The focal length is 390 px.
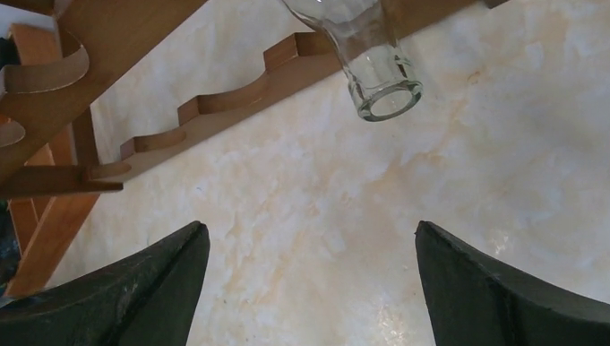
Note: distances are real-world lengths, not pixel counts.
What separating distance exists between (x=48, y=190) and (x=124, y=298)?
371 mm

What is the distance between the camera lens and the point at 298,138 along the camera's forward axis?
274 mm

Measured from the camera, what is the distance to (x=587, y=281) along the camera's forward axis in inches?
6.56

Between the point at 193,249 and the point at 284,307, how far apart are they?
176 mm

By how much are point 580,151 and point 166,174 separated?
33.9cm

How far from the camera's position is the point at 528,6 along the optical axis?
0.587ft

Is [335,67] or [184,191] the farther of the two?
[184,191]

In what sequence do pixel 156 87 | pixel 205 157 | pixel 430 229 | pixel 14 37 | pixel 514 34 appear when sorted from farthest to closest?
1. pixel 14 37
2. pixel 156 87
3. pixel 205 157
4. pixel 514 34
5. pixel 430 229

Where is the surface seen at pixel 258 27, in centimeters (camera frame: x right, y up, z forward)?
(-3.5, 11.1, 29.7)

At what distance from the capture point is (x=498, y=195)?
19.0 centimetres

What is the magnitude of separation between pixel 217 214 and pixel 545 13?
27.0 centimetres

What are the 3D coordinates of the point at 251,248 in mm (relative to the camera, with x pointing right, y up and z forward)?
(-42, -60, 309)

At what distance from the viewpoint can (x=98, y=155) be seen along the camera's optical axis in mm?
478

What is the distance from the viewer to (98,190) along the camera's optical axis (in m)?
0.42

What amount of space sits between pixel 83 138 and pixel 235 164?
0.21 meters

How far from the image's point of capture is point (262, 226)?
0.983ft

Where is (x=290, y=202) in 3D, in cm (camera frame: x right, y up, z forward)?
(-1.0, -2.1, 28.1)

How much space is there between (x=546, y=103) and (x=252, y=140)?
0.20 meters

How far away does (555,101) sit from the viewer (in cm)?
17.3

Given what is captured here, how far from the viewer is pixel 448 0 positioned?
186 mm

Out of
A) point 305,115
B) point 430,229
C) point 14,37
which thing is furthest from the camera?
point 14,37

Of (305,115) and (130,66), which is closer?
(130,66)
